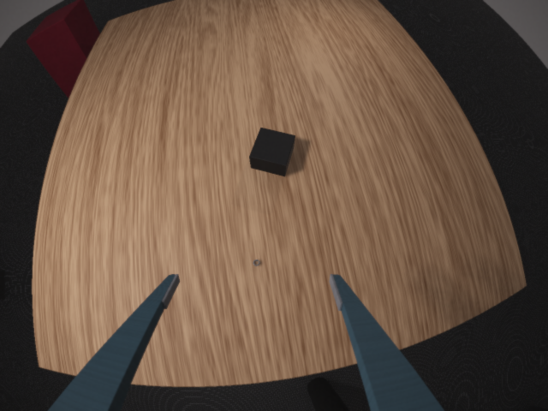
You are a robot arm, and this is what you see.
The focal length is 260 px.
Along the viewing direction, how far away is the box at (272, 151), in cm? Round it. About 42 cm.
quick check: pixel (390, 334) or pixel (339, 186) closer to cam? Pixel (390, 334).
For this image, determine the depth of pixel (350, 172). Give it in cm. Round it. About 45 cm.
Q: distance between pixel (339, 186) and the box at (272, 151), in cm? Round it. About 13 cm.
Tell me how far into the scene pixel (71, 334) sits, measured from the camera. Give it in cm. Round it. About 34 cm.
